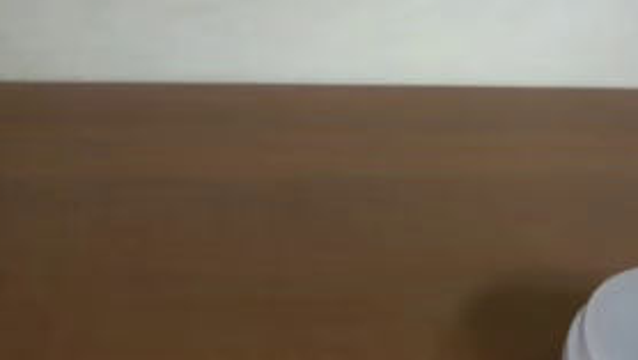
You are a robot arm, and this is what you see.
depth reading for the point at (230, 92) (cm): 63.4
the point at (411, 244) range from camera (cm): 48.0
the point at (551, 319) distance from viewpoint (cm): 43.1
the point at (620, 216)/the point at (253, 35) farther from lens: point at (253, 35)
